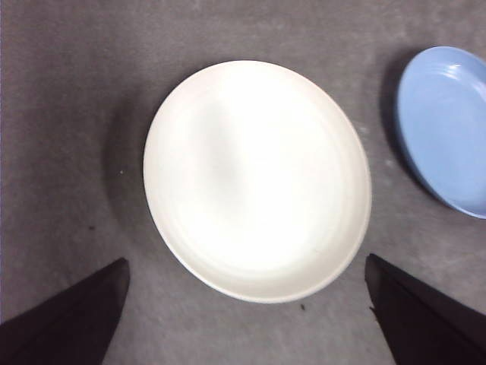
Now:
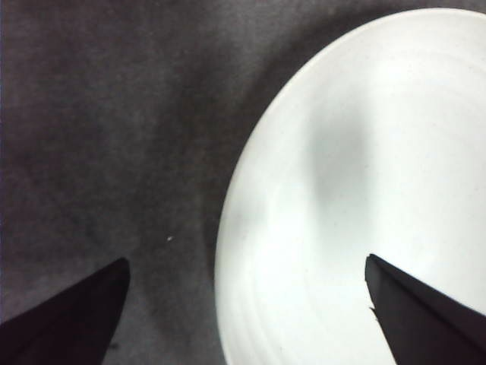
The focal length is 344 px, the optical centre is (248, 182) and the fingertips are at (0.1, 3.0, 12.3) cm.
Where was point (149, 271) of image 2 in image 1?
[110, 187]
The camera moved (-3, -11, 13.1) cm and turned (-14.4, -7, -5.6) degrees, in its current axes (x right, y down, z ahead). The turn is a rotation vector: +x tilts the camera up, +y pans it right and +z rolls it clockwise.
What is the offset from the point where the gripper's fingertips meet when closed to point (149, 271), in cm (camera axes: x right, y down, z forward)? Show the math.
Same point in image 1: (110, 187)
Lens distortion: small
Corrected for the turn = (110, 187) rotated by (14.4, 7, 5.6) degrees = (158, 89)
Shift in y = 89 − 271 = -182 px
Pixels from centre = 89 − 182 = -93 px
Depth = (focal length × move down − pixels from centre × move ahead) ÷ shift = (344 × (-11) − (-93) × 13.1) ÷ (-182) = (-3784 − (-1218.3)) ÷ (-182) = -2565.7 ÷ (-182) = 14.1 cm
Right of the camera = (x − centre x) × depth ÷ focal length = (149 − 248) × 14.1 ÷ 344 = -4.1 cm
Down from the camera = (y − centre y) × depth ÷ focal length = (271 − 182) × 14.1 ÷ 344 = 3.6 cm
From the fingertips = (right, down, depth) − fingertips = (-4.1, 3.6, 14.1) − (0.1, 3.0, 12.3) = (-4.2, 0.6, 1.8) cm
Is that point where the fingertips would close? maybe
